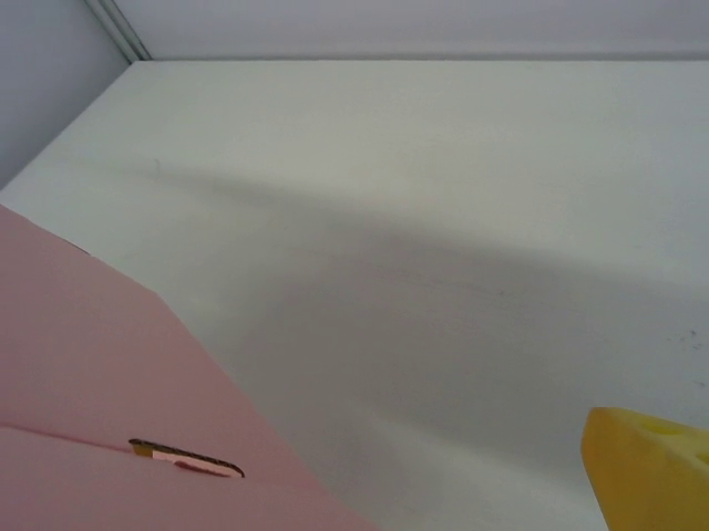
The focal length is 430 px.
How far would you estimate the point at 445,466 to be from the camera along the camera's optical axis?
24.5 cm

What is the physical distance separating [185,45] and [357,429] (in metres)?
0.611

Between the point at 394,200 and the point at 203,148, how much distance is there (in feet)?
0.810

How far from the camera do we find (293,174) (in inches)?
16.48

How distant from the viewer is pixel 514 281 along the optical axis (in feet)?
0.976

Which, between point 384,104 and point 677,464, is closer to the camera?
point 677,464

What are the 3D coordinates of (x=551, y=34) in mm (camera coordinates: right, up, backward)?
(185, 220, -409)

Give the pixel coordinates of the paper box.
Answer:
(100,387)

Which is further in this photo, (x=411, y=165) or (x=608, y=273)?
(x=411, y=165)

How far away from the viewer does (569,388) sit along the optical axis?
251 millimetres

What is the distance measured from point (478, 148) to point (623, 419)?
1.063ft

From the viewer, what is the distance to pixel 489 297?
296 millimetres

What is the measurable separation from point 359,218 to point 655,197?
0.219 meters

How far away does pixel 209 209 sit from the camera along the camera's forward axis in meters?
0.422

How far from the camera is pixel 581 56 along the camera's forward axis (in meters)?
0.414

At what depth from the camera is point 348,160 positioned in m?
0.409

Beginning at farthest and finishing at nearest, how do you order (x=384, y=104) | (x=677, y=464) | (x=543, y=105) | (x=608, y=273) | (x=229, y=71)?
(x=229, y=71), (x=384, y=104), (x=543, y=105), (x=608, y=273), (x=677, y=464)

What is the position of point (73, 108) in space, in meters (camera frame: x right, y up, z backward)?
(-0.424, 0.234, -0.640)
